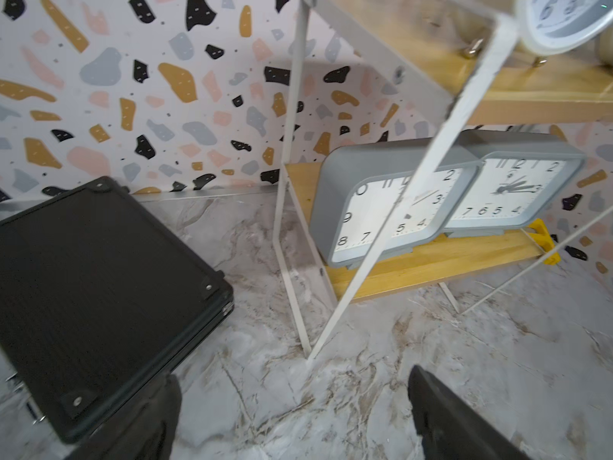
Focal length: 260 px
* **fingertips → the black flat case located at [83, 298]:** 31.8 cm
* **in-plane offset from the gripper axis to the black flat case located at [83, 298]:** 24.5 cm to the left and 10.3 cm down
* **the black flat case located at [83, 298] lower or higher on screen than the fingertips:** higher
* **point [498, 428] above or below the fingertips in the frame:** below
